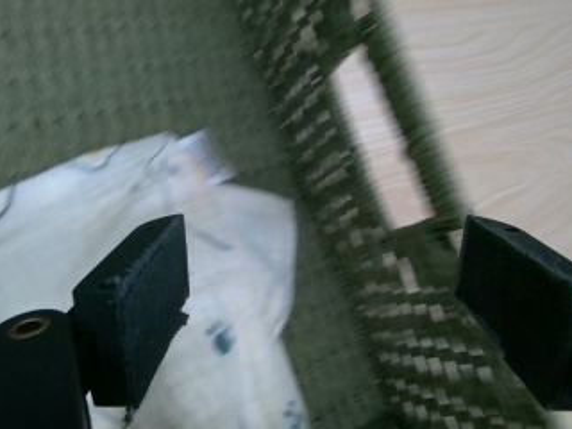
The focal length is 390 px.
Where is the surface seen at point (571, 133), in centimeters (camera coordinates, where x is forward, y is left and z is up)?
(38.2, -28.5, 8.1)

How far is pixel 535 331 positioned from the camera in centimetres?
7.3

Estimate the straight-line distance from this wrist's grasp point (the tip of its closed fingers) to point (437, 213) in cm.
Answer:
6.2

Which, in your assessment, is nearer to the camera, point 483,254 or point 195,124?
point 483,254

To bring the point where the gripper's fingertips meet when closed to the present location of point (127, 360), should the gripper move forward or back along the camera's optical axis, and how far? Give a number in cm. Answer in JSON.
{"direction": "back", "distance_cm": 4.5}

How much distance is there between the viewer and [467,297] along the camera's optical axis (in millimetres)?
95

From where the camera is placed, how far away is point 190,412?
0.17 meters

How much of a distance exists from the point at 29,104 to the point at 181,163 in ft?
0.28

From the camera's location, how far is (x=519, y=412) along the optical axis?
0.15 metres

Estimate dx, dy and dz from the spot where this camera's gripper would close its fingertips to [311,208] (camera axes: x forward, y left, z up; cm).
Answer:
(13.4, -0.5, 1.0)

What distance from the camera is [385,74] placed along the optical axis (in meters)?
0.15

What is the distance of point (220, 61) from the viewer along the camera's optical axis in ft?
0.81

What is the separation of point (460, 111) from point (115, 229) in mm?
289

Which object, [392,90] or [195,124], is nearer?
[392,90]

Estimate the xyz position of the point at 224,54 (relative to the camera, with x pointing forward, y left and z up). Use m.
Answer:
(0.251, 0.040, 0.104)

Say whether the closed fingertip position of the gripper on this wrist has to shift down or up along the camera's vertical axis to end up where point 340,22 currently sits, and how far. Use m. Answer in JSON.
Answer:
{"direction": "up", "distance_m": 0.096}

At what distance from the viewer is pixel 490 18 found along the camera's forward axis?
14.97 inches

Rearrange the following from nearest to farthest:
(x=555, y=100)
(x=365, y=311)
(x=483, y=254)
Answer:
(x=483, y=254) → (x=365, y=311) → (x=555, y=100)

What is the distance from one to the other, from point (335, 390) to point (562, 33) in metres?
0.46

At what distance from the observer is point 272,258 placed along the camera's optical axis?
222 mm

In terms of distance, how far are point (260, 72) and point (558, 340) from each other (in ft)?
0.76

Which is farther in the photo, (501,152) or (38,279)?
(501,152)

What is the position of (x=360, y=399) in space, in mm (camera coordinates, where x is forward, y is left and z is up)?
(229, -44, -110)

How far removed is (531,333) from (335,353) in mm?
168

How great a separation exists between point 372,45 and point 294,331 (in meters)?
0.15

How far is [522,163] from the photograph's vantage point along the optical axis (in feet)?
1.12

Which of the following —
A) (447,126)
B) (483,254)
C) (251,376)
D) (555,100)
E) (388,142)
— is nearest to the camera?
(483,254)
